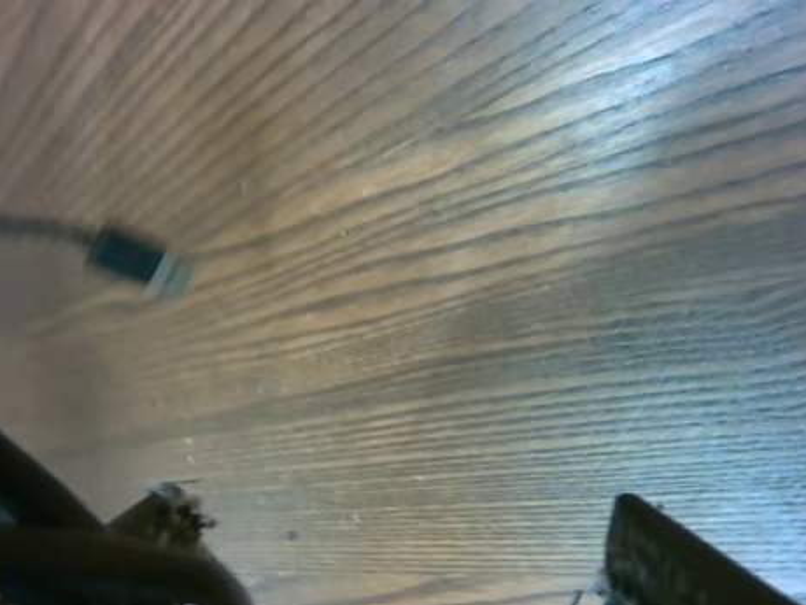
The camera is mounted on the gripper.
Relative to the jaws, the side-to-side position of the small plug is 13 cm left.
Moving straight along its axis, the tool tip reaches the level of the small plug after 18 cm.
